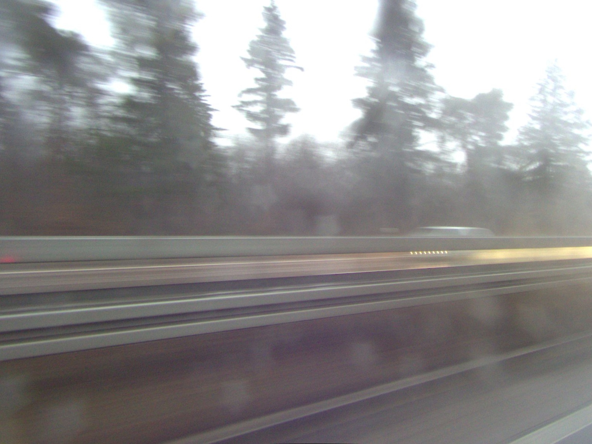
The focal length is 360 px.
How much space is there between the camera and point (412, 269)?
552cm

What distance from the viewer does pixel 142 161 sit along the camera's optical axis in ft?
85.9

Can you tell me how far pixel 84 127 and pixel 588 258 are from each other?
87.1 feet

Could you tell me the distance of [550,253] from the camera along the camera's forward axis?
6716 millimetres

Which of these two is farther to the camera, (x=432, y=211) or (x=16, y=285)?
(x=432, y=211)

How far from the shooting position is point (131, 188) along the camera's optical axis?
83.4 ft

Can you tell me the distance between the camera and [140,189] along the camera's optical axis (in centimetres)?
2565

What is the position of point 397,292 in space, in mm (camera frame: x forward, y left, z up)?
(4338, -1225, -822)

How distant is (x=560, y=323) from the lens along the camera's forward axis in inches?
177

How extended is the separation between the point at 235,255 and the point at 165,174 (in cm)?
2666

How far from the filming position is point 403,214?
42.6m

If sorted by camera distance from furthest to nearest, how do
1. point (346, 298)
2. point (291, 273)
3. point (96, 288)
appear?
point (291, 273), point (346, 298), point (96, 288)

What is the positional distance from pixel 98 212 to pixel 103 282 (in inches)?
956

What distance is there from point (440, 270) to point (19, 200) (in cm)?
536

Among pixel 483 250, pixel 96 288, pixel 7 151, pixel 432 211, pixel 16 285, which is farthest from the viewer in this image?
pixel 432 211

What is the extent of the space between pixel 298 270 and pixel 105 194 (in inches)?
966

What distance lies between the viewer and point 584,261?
7245 millimetres

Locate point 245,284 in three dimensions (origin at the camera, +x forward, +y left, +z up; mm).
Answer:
(3901, 537, -642)

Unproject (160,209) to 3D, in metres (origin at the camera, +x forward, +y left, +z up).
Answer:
(29.45, 10.66, 0.97)

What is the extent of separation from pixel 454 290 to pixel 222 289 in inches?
119

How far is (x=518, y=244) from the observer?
578 cm

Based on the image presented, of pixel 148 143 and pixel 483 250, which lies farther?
pixel 148 143

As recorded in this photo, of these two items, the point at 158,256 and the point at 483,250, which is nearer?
the point at 158,256
